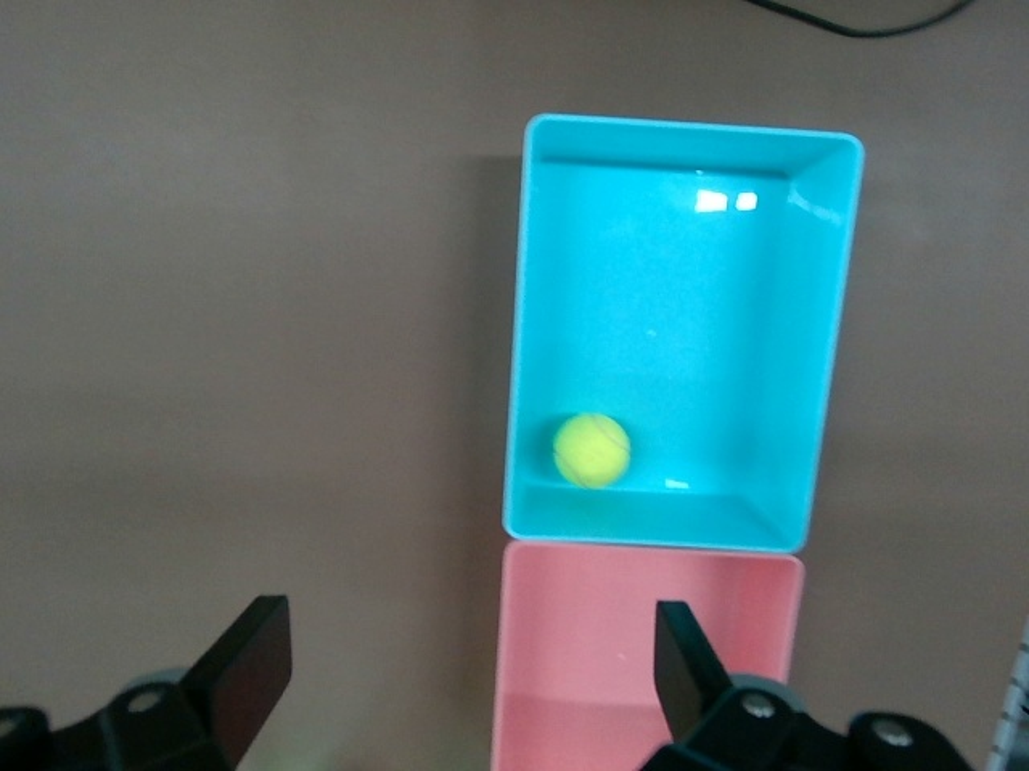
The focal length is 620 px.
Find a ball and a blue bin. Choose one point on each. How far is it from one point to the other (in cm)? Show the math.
Ball: at (592, 452), depth ~ 52.5 cm
Blue bin: at (693, 322), depth ~ 56.5 cm
Gap in the image plane ~ 15.0 cm
Depth gap = 56.5 - 52.5 = 4.0 cm
Total distance = sqrt(gap in the image plane**2 + depth gap**2) = sqrt(15.0**2 + 4.0**2) = 15.5 cm
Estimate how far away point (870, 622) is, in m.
0.620
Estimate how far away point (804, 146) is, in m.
0.464
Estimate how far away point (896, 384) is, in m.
0.575
